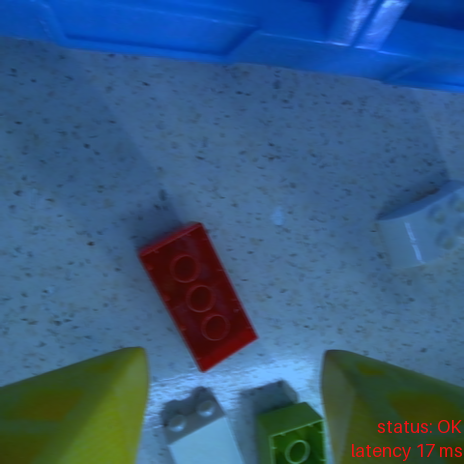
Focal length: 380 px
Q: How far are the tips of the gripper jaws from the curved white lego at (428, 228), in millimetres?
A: 168
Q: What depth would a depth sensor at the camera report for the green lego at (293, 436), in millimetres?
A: 196
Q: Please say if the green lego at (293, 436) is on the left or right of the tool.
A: right
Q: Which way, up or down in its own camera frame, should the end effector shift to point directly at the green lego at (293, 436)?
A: down
